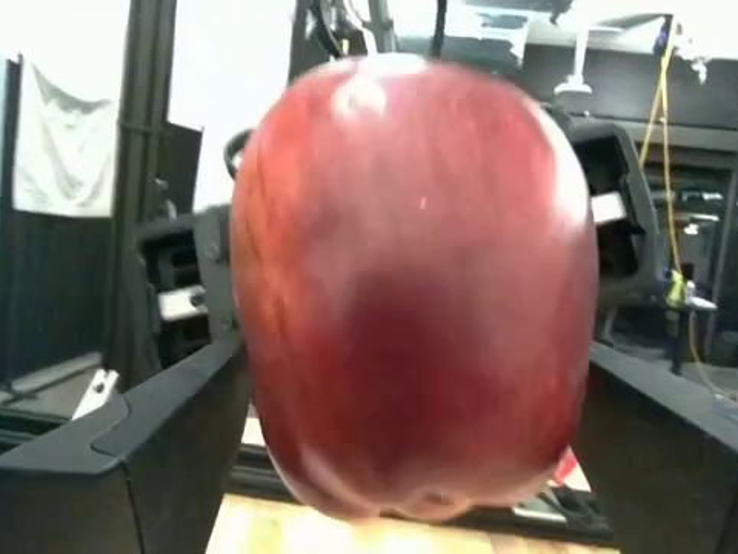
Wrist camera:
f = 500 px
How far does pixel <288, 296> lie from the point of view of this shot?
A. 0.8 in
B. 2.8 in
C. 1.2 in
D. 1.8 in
B.
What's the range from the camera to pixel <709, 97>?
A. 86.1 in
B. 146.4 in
B.
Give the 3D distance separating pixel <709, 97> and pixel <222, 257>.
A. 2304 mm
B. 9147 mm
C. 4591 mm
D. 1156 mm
C.
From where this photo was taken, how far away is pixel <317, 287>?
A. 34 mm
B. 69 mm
B.
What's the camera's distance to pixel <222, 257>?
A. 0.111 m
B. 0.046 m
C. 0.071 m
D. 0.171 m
D.
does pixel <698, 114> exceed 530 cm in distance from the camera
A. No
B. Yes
A.
